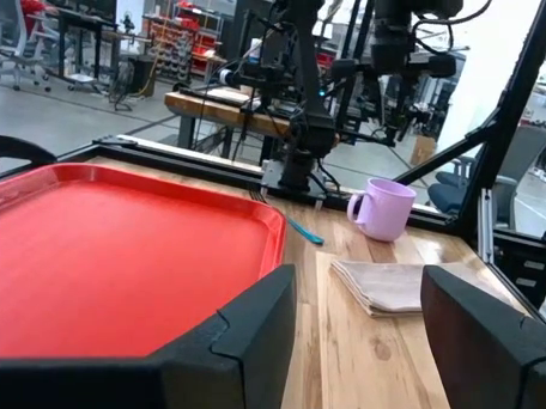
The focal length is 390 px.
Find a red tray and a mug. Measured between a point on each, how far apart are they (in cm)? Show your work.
Red tray: at (99, 255), depth ≈ 41.9 cm
Mug: at (389, 196), depth ≈ 64.2 cm
Difference in the image plane ≈ 35.7 cm
Depth difference = 64.2 − 41.9 = 22.3 cm
Total distance = √(difference in the image plane² + depth difference²) = √(35.7² + 22.3²) = 42.1 cm
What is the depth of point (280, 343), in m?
0.085
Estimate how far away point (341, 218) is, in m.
0.725
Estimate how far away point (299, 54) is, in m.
0.714
